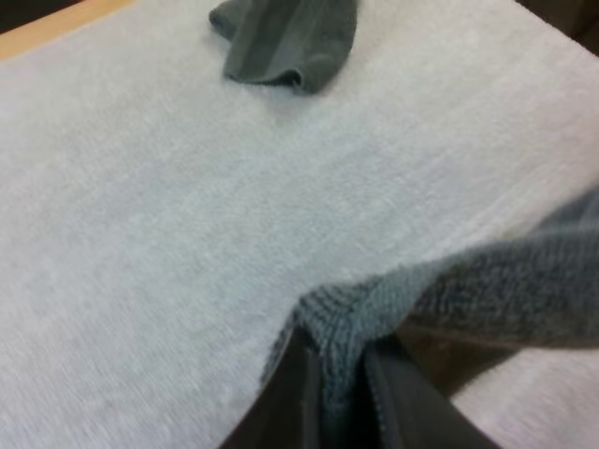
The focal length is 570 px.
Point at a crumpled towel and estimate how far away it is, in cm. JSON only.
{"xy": [284, 43], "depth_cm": 52.7}
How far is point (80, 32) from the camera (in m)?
0.558
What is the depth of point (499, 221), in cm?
46.9
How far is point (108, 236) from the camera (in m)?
0.445
